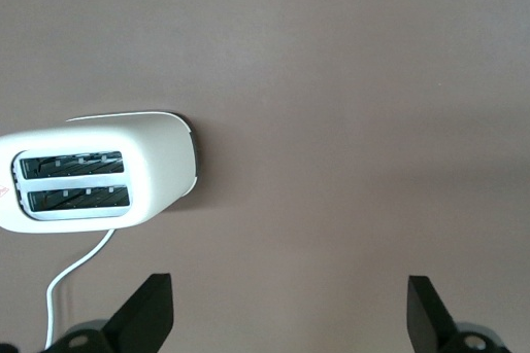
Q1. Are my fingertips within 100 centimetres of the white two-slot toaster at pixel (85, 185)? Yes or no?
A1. yes

